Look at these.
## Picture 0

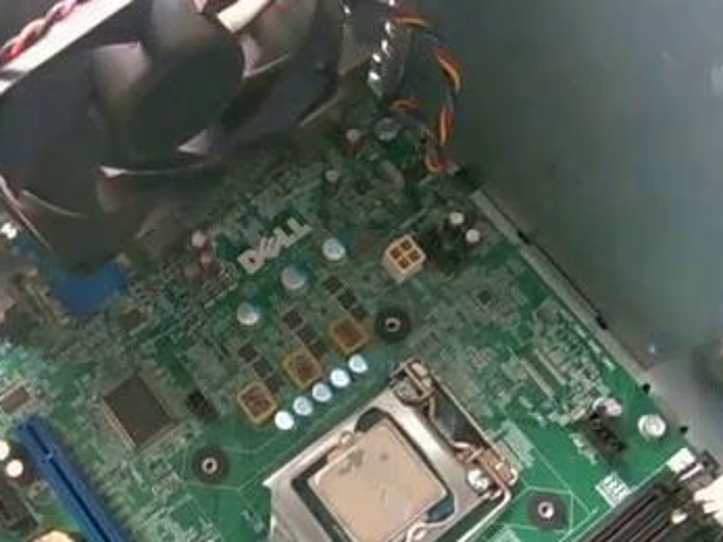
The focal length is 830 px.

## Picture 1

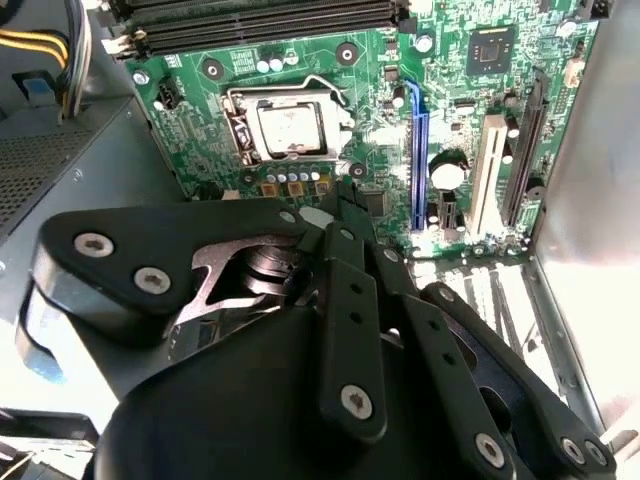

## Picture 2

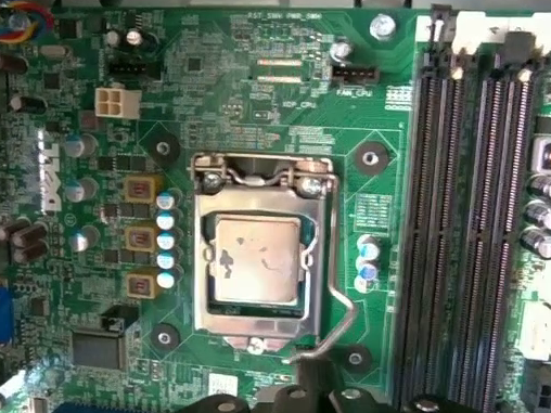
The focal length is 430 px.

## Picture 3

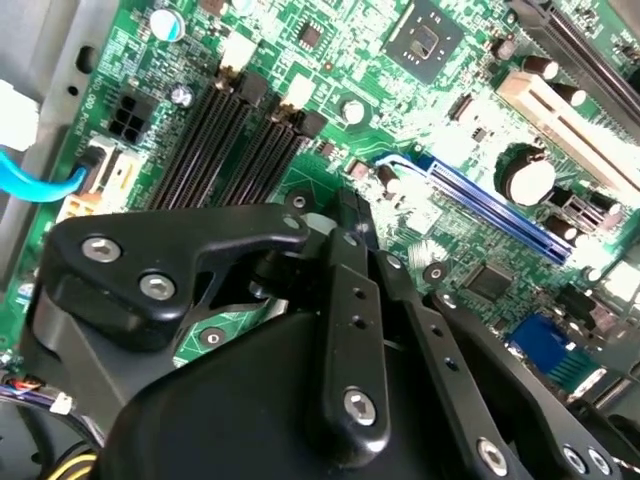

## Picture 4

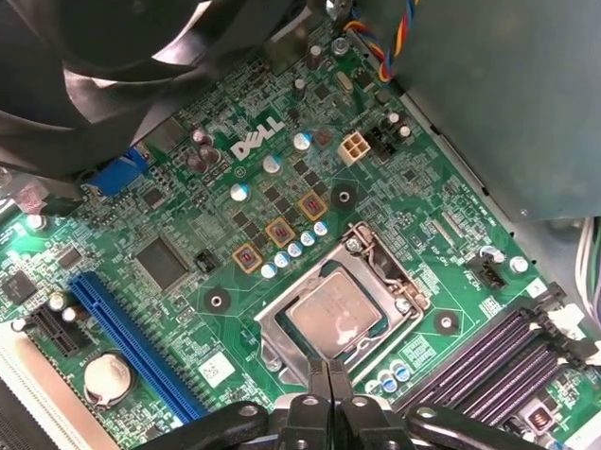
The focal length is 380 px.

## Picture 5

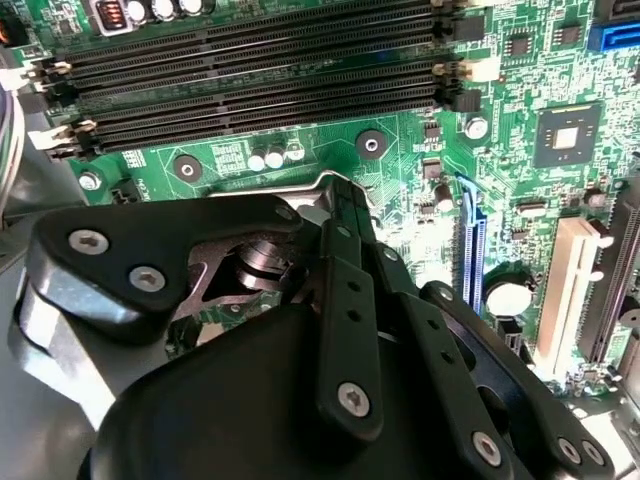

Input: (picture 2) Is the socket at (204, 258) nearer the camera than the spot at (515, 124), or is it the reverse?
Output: the spot at (515, 124)
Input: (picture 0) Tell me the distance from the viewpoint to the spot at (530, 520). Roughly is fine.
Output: 10 inches
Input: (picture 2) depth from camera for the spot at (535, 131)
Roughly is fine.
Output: 5 inches
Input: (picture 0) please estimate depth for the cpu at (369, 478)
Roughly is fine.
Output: 10 inches
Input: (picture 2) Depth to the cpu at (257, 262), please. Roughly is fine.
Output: 6 inches
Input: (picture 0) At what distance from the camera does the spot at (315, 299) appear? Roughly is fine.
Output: 11 inches
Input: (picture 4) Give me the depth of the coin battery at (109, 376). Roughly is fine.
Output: 6 inches
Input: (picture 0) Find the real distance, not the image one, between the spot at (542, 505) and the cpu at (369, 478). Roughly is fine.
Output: 2 inches
